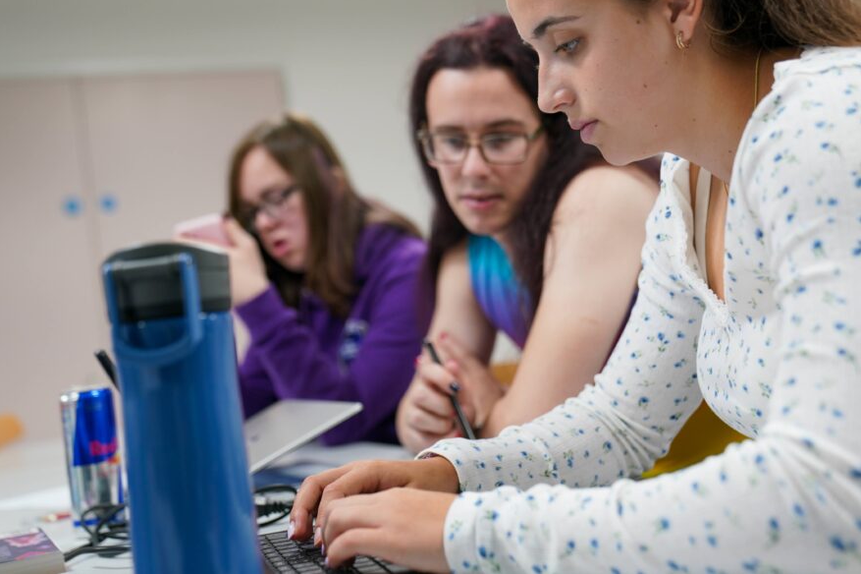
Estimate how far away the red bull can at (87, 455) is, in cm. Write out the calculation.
Edge pixels: (66, 392), (79, 523)
Actual size ~ 17.4 cm
Size in pixels = sqrt((79 - 66)**2 + (523 - 392)**2) = 132 px
Focal length ~ 990 px
Distance = focal length * actual size / size in pixels = 990 * 17.4 / 132 = 130.5 cm
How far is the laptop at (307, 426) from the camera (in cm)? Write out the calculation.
Edge pixels: (249, 468), (361, 404)
Actual size ~ 19.1 cm
Size in pixels = sqrt((361 - 249)**2 + (468 - 404)**2) = 129 px
Distance = focal length * actual size / size in pixels = 990 * 19.1 / 129 = 146.6 cm
